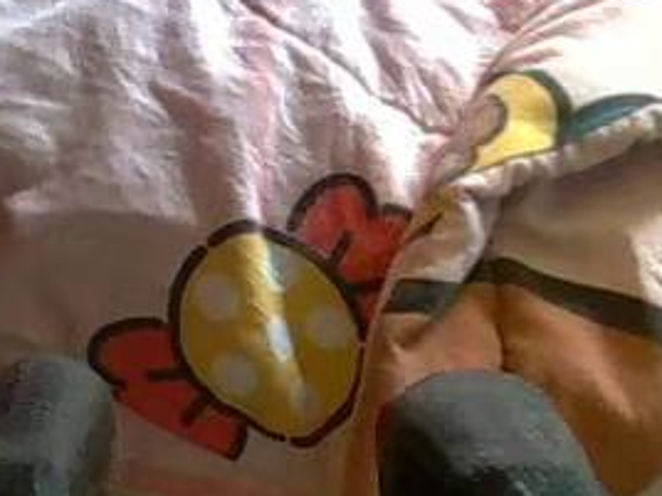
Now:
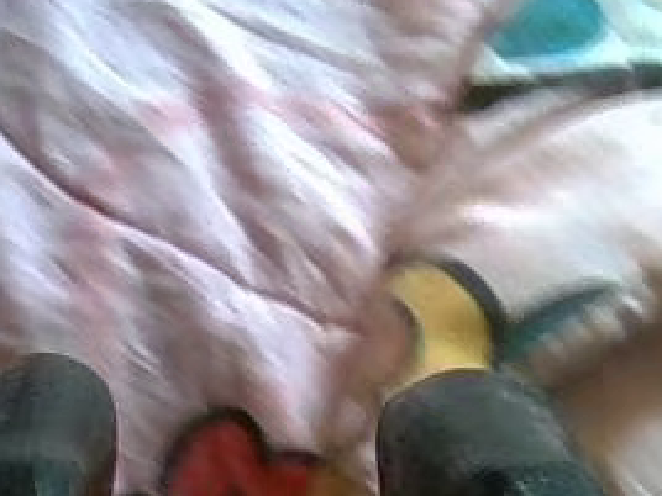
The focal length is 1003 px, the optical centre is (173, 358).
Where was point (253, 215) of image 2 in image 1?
[382, 45]
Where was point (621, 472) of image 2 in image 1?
[637, 244]
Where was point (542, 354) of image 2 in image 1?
[591, 133]
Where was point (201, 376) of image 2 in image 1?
[331, 148]
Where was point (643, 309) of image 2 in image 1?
out of view
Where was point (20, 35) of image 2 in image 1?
out of view
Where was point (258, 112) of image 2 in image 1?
out of view
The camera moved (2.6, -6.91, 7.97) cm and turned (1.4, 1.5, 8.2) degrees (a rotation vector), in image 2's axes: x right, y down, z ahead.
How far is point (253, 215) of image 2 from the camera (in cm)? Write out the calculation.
In image 1: (382, 45)
Lens distortion: small
Corrected for the turn = (382, 45) rotated by (-1.4, -1.5, -8.2) degrees = (309, 49)
Shift in y = 49 - 215 = -166 px
Pixels from centre = 49 - 358 = -309 px
Depth = (focal length * move down - pixels from centre * move ahead) / shift = (1003 * (-6.91) - (-309) * 7.97) / (-166) = (-6930.73 - (-2462.73)) / (-166) = -4468 / (-166) = 26.9 cm
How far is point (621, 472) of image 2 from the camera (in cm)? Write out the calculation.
In image 1: (637, 244)
Lens distortion: small
Corrected for the turn = (637, 244) rotated by (-1.4, -1.5, -8.2) degrees = (585, 208)
Shift in y = 208 - 472 = -264 px
Pixels from centre = 208 - 358 = -150 px
Depth = (focal length * move down - pixels from centre * move ahead) / shift = (1003 * (-6.91) - (-150) * 7.97) / (-264) = (-6930.73 - (-1195.5)) / (-264) = -5735.23 / (-264) = 21.7 cm
